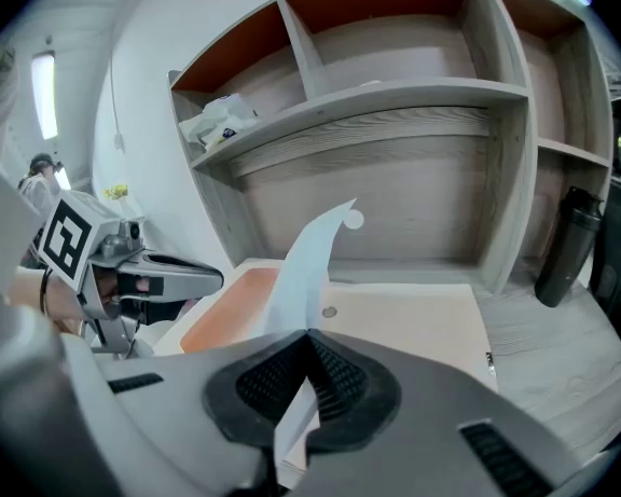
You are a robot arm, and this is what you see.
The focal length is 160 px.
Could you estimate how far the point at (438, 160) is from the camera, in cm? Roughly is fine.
24 centimetres.

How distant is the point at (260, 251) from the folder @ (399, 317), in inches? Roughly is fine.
17 inches.

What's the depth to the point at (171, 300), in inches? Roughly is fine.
5 inches.

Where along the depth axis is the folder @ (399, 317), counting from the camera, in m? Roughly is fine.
0.25 metres.

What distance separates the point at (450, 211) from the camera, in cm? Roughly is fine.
28 centimetres.

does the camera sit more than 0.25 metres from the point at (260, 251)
Yes.

